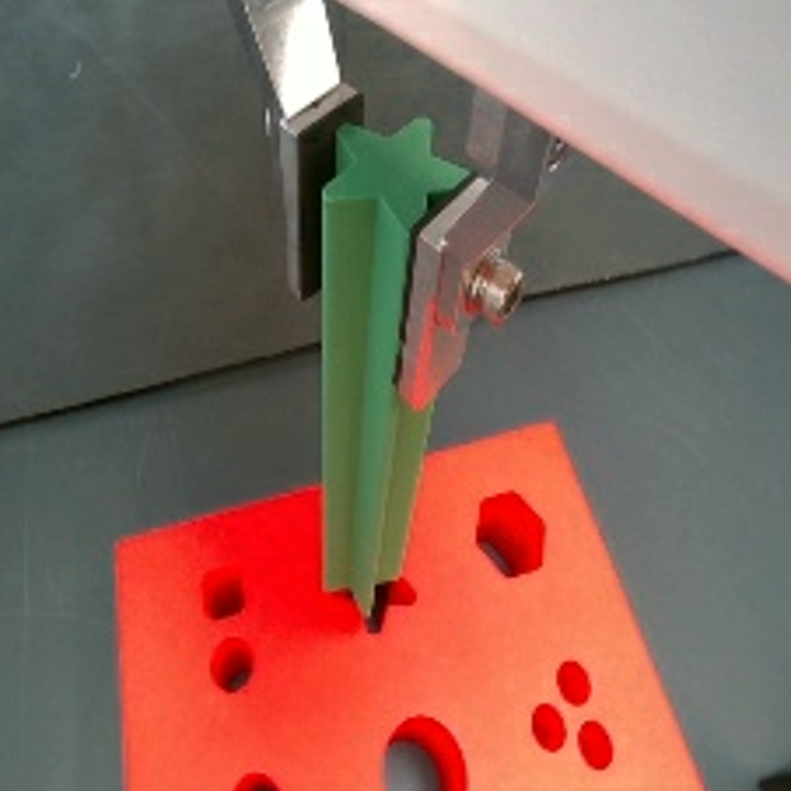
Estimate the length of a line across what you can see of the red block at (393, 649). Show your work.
True size ≈ 23.5 cm
Edge pixels: (120, 649), (645, 649)
Size in pixels = 645 − 120 = 525 px
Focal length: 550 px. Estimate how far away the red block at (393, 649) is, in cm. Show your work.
Distance from the camera = focal length × true size ÷ size in pixels = 550 × 23.5 ÷ 525 = 24.6 cm
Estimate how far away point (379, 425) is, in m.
0.15
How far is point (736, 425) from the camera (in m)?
0.36
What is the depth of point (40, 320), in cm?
31.9
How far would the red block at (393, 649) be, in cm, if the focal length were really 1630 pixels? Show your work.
Distance from the camera = focal length × true size ÷ size in pixels = 1630 × 23.5 ÷ 525 = 73.0 cm
